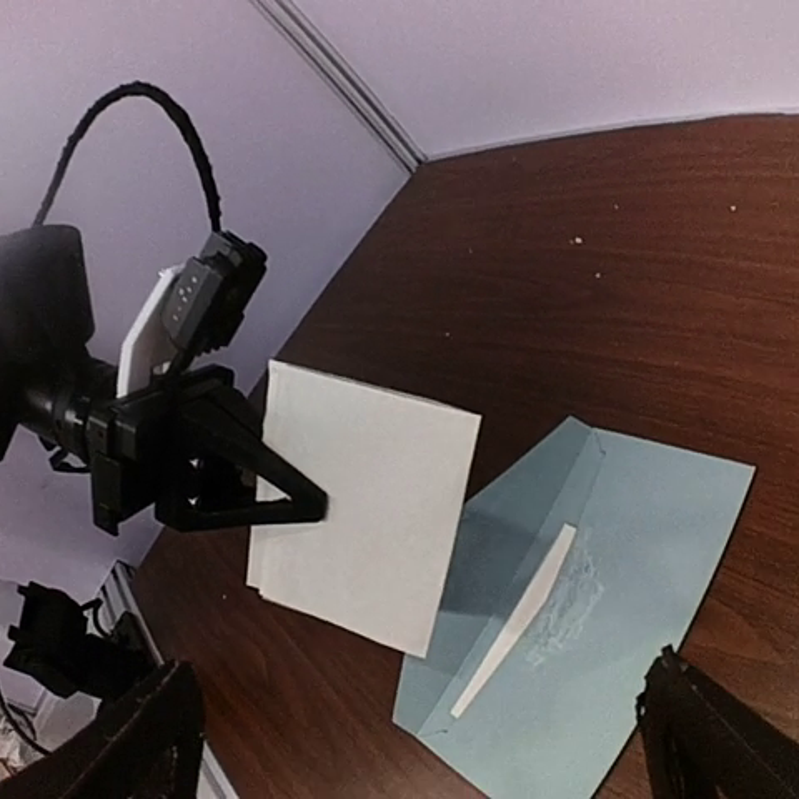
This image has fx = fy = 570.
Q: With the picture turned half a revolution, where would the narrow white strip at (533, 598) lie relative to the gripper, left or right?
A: Left.
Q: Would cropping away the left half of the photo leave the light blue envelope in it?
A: Yes.
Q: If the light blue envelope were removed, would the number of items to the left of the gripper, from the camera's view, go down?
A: No.
